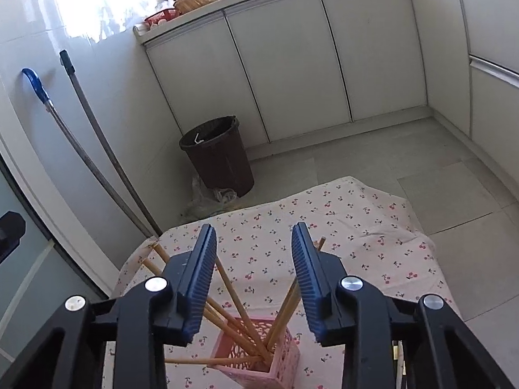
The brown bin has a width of 210 mm.
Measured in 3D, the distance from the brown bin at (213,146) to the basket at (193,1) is 685 mm.
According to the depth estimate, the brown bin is 1003 mm from the camera.
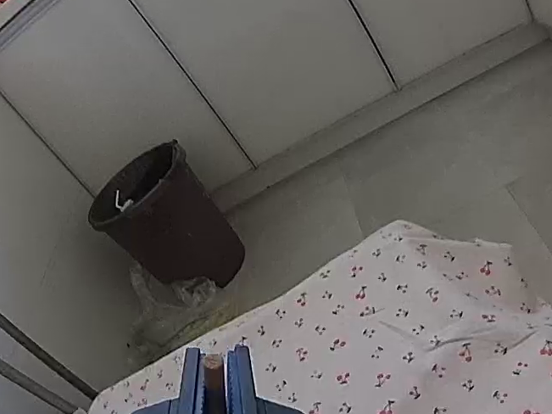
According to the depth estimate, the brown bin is 1056 mm from the camera.
